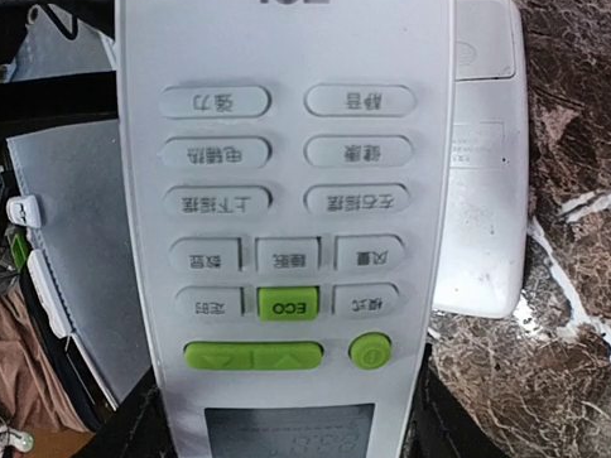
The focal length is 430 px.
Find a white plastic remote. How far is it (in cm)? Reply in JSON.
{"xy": [285, 102], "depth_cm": 6.4}
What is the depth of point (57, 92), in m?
0.089
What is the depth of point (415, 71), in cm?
6.4
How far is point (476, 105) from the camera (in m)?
0.153
